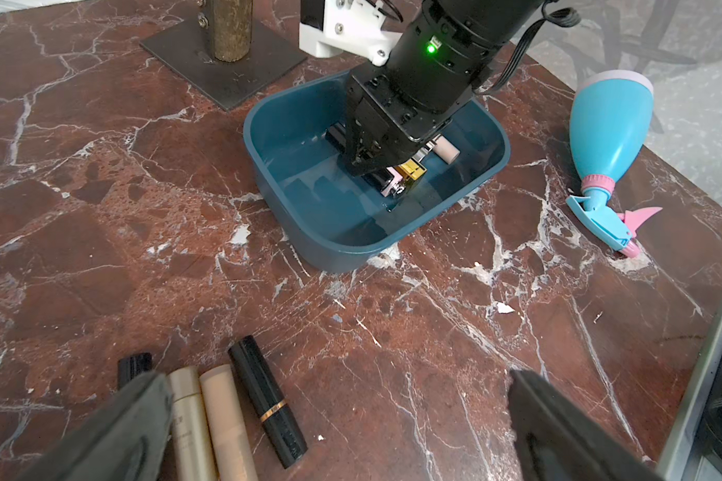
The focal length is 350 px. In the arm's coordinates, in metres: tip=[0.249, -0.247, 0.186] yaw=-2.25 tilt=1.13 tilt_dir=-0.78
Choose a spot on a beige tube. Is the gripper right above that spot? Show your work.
Beige tube: at (232, 450)
Where the gripper would land: (283, 438)
Offset right in the image: about -0.030 m
Offset up in the image: about -0.006 m
Image right, in the arm's axes = (cos(yaw), sin(yaw)) = (cos(-2.25), sin(-2.25)) = (-0.628, -0.778)
Image up, in the arm's axes = (-sin(yaw), cos(yaw)) = (0.778, -0.628)
Move = offset right * image right + offset up * image up = -0.030 * (-0.628, -0.778) + (-0.006) * (0.778, -0.628) = (0.014, 0.027) m
Goal = tip + move = (0.249, -0.247) + (0.014, 0.027) = (0.263, -0.220) m
Distance to move = sqrt(0.014^2 + 0.027^2) = 0.030 m
Lined up (within 0.02 m)? 0.030 >= 0.02, so no
